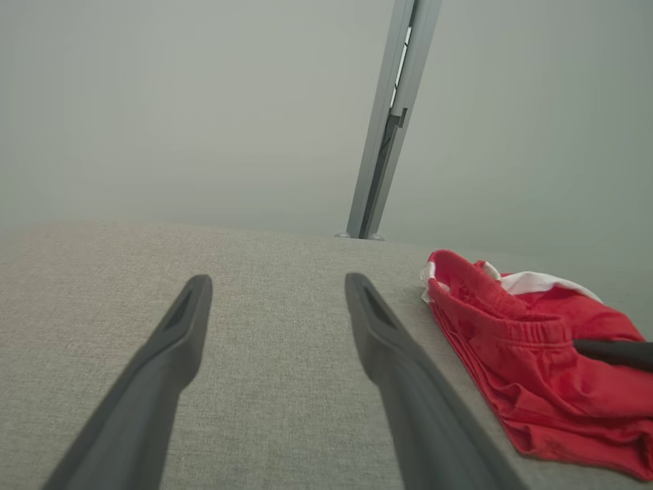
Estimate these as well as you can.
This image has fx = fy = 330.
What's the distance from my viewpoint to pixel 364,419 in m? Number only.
0.198
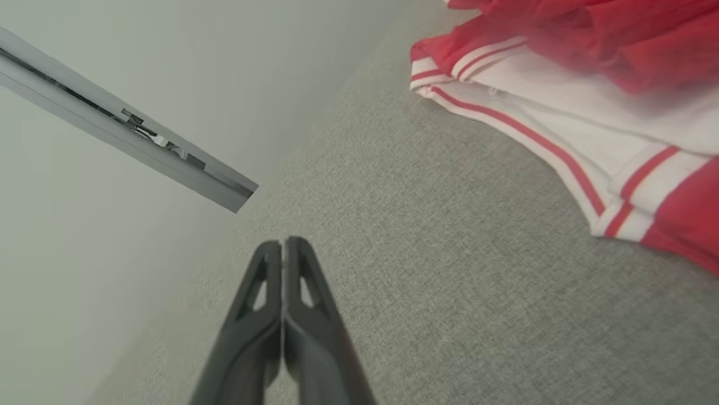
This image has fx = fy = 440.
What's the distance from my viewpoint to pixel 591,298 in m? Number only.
0.186
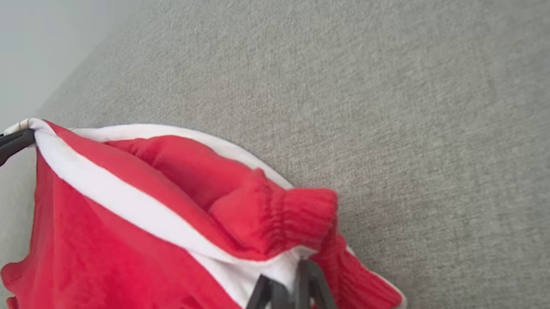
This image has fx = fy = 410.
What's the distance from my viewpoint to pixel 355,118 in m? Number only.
0.157
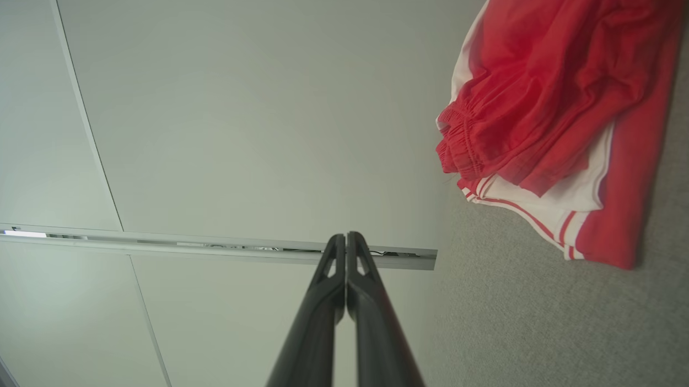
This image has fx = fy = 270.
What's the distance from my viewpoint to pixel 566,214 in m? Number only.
0.197
